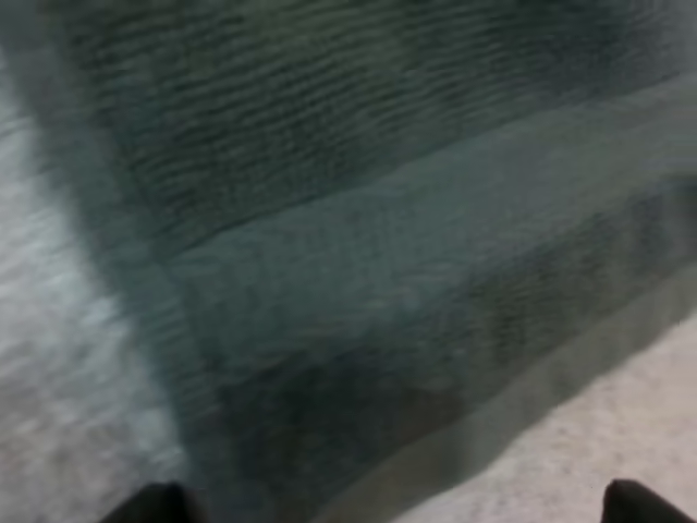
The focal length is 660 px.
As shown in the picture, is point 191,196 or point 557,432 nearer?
point 191,196

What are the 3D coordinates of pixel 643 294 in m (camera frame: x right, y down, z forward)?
(0.073, 0.006, 0.174)

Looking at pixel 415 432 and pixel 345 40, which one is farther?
pixel 415 432

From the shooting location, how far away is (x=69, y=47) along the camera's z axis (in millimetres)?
78

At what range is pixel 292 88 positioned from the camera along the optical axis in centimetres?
9.7

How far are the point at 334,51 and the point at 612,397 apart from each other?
12.7 cm

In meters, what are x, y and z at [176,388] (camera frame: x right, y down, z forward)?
(-0.024, 0.015, 0.088)

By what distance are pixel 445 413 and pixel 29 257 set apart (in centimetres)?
8.8

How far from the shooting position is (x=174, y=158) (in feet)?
0.281

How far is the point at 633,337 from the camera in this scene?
0.583 ft

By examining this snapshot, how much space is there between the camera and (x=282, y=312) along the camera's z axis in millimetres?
106

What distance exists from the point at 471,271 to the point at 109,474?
7.3 centimetres

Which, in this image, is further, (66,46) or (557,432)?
(557,432)

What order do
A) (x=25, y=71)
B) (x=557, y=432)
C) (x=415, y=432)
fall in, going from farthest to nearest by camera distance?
1. (x=557, y=432)
2. (x=415, y=432)
3. (x=25, y=71)

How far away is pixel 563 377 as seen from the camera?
0.163 m

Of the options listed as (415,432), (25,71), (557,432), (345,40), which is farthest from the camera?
(557,432)

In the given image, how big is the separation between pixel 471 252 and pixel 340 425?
0.041 m

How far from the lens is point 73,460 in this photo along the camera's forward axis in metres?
0.092

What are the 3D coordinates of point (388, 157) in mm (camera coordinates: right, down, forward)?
(4, -20, 112)

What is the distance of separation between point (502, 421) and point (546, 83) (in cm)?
7.5

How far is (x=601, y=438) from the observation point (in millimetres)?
183

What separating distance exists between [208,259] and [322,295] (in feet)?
0.076

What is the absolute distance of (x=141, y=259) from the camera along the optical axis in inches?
3.47
